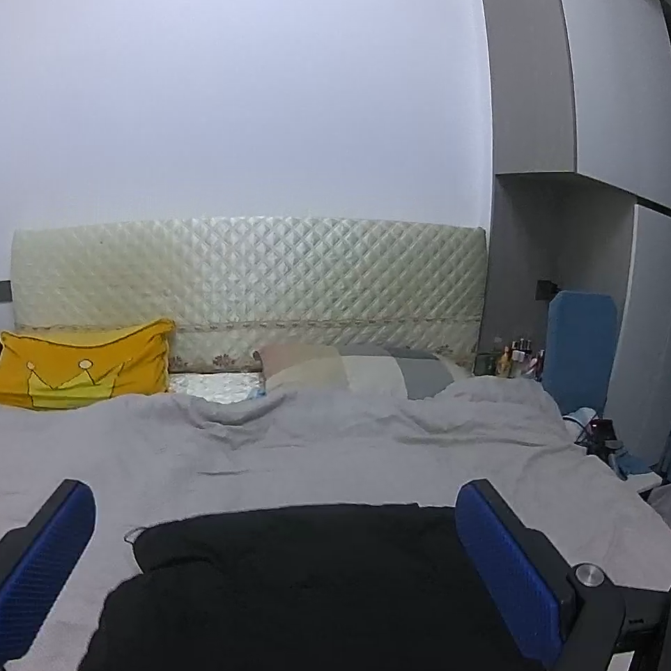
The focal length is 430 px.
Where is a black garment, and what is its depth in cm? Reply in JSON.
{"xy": [313, 618], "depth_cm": 36.2}
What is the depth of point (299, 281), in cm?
138.1
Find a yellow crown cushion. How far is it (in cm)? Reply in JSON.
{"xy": [76, 373], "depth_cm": 115.8}
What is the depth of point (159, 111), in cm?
124.6
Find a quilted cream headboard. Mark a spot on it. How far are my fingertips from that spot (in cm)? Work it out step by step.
Where the fingertips would meet: pixel (271, 470), depth ~ 13.1 cm
Quilted cream headboard: pixel (248, 280), depth ~ 136.8 cm
Forward = object depth - fingertip depth = 136.8 - 13.1 = 123.7 cm
Right of the fingertips ~ -7.7 cm
Down from the fingertips ~ -28.7 cm
Distance = sqrt(forward**2 + right**2 + down**2) = sqrt(123.7**2 + (-7.7)**2 + (-28.7)**2) = 127.2 cm
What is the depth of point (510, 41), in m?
1.033
